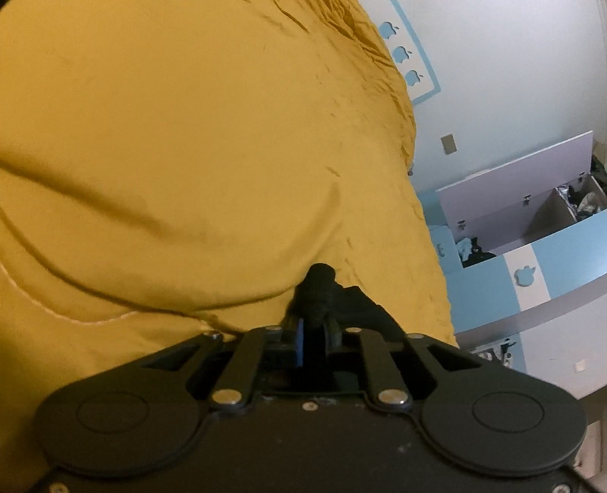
Is the distance from the camera to the spot at pixel (513, 100) smaller than the distance from the camera to the spot at pixel (538, 200)?
[A] Yes [B] No
A
Is the distance from the camera to the spot at pixel (489, 244) smaller than the distance from the camera to the spot at pixel (512, 193)?
[A] Yes [B] No
B
I'd like the distance from the camera to the spot at pixel (467, 238).
[A] 0.78m [B] 1.25m [C] 2.02m [D] 0.48m
C
Work out how far the spot at pixel (443, 143) is from the camera's viewpoint.
[A] 3.07m [B] 1.81m
B
What's the distance from my viewpoint to the spot at pixel (465, 173)?
[A] 1.10m [B] 2.01m [C] 3.66m [D] 6.66m
B
How far is the spot at pixel (465, 173) from the spot at pixel (512, 193)?
[A] 0.92m [B] 0.24m [C] 0.47m [D] 0.12m
C
